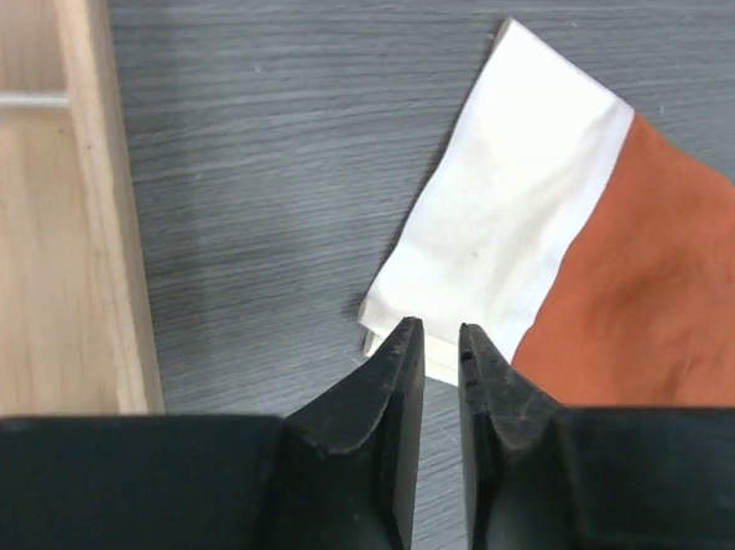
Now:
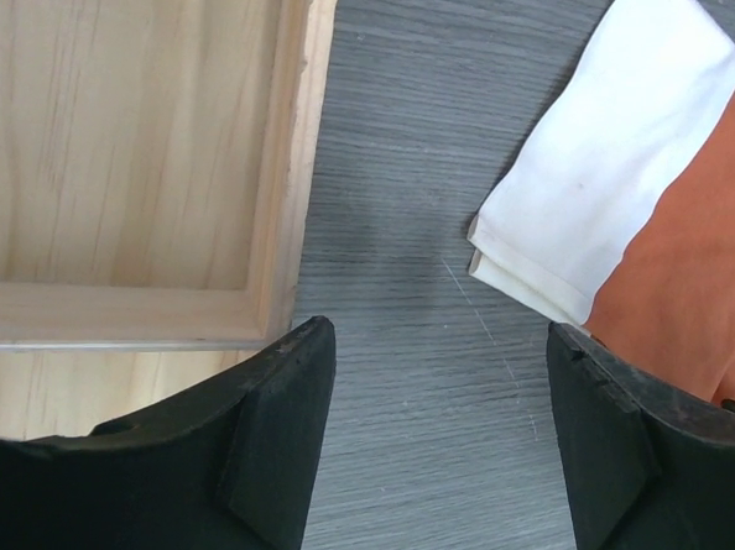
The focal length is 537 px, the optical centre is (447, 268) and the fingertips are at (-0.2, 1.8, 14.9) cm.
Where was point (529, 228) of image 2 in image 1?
[424, 302]
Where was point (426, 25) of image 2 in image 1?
[263, 143]
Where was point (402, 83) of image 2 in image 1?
[254, 204]
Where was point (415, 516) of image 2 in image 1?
out of view
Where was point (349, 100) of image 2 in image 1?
[205, 236]
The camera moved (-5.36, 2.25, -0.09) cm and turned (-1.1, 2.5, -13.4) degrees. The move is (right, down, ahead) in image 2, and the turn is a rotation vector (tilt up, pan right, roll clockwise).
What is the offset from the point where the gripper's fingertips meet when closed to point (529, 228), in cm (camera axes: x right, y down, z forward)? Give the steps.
Match in image 1: (424, 302)
Lens distortion: small
Without the rotation = (424, 302) rotated by (1.1, -2.5, 13.4) degrees = (395, 283)
Shift in x = 395 - 529 = -134 px
Pixels from centre = 395 - 447 = -52 px
Depth = (focal length · move right - pixels from centre · move ahead) / shift = (537 · (-5.36) - (-52) · (-0.09)) / (-134) = (-2878.32 - 4.68) / (-134) = -2883 / (-134) = 21.5 cm
Right of the camera = (x - centre x) · depth / focal length = (529 - 447) · 21.5 / 537 = 3.3 cm
Down from the camera = (y - centre y) · depth / focal length = (228 - 268) · 21.5 / 537 = -1.6 cm
From the fingertips = (right, down, depth) - fingertips = (3.3, -1.6, 21.5) - (-0.2, 1.8, 14.9) = (3.5, -3.4, 6.6) cm
If I closed now, would that point be between the fingertips? no
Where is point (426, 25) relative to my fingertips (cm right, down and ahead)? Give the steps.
Match in image 1: (263, 143)
Lens distortion: small
Without the rotation = (263, 143) rotated by (1.1, -2.5, 13.4) degrees = (272, 87)
Shift in x = 272 - 426 = -154 px
Pixels from centre = 272 - 447 = -175 px
Depth = (focal length · move right - pixels from centre · move ahead) / shift = (537 · (-5.36) - (-175) · (-0.09)) / (-154) = (-2878.32 - 15.75) / (-154) = -2894.07 / (-154) = 18.8 cm
Right of the camera = (x - centre x) · depth / focal length = (426 - 447) · 18.8 / 537 = -0.7 cm
Down from the camera = (y - centre y) · depth / focal length = (25 - 268) · 18.8 / 537 = -8.5 cm
From the fingertips = (right, down, depth) - fingertips = (-0.7, -8.5, 18.8) - (-0.2, 1.8, 14.9) = (-0.5, -10.3, 3.9) cm
If I closed now, would that point be between the fingertips? no
